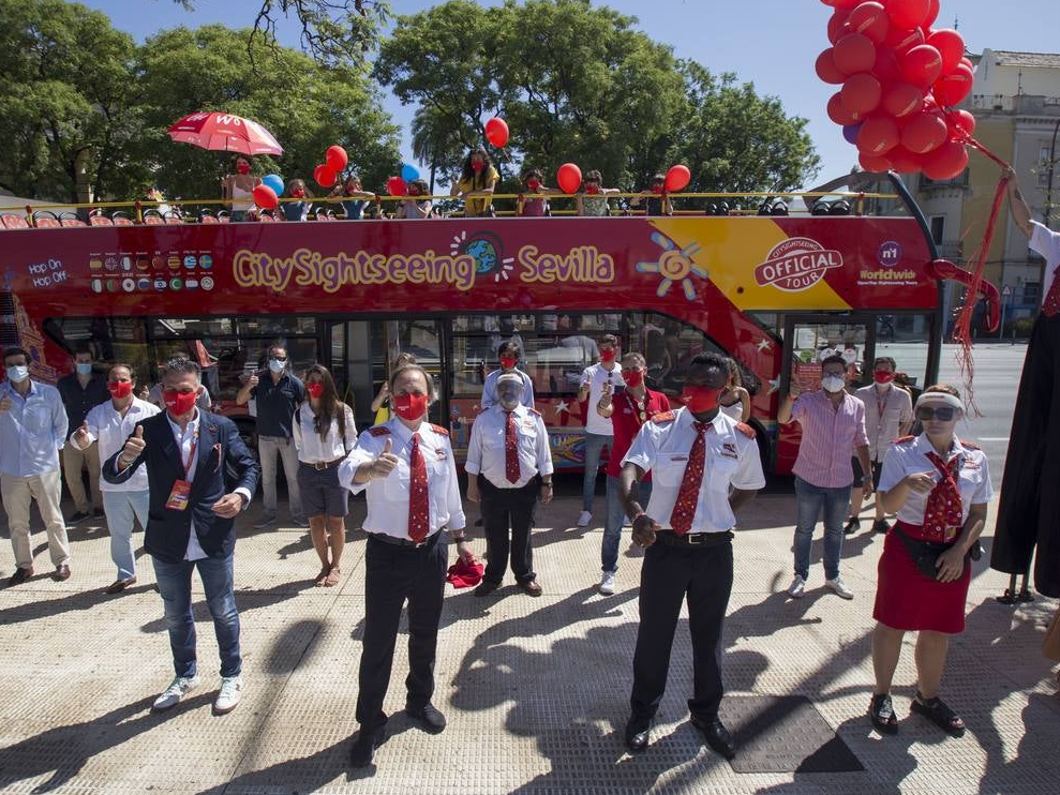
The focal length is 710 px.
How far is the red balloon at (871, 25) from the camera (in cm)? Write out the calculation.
Opposite edges: (875, 1), (875, 44)
True span ≈ 28.5 cm
Span in the image = 44 − 1 = 43 px
Depth = focal length × true span / span in the image = 710 × 28.5 / 43 = 470.6 cm
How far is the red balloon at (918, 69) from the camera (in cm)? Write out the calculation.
Opposite edges: (922, 43), (922, 89)
True span ≈ 30.6 cm
Span in the image = 89 − 43 = 46 px
Depth = focal length × true span / span in the image = 710 × 30.6 / 46 = 472.3 cm
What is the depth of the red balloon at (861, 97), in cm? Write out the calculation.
Opposite edges: (861, 73), (861, 119)
True span ≈ 31.7 cm
Span in the image = 119 − 73 = 46 px
Depth = focal length × true span / span in the image = 710 × 31.7 / 46 = 489.3 cm
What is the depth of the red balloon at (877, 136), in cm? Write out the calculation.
Opposite edges: (856, 137), (899, 137)
True span ≈ 30.2 cm
Span in the image = 899 − 856 = 43 px
Depth = focal length × true span / span in the image = 710 × 30.2 / 43 = 498.7 cm
